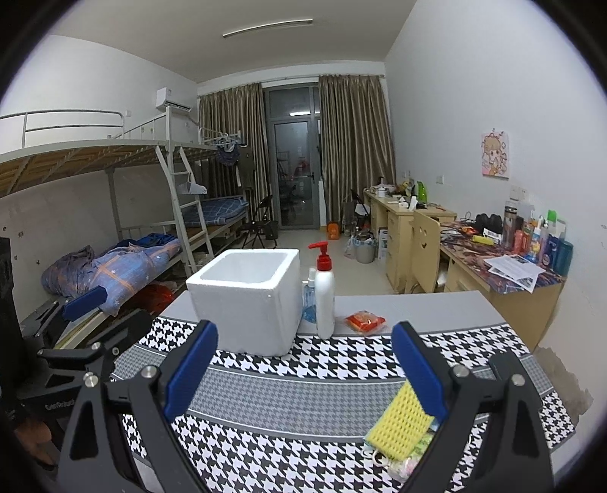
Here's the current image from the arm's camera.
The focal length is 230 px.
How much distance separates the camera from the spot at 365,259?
263.3 centimetres

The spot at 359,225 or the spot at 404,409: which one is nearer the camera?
the spot at 404,409

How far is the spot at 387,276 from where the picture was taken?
226.5 centimetres

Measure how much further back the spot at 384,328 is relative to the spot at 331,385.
12.5 centimetres

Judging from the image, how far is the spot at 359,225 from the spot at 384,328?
286.1 centimetres

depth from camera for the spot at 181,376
7.2 centimetres

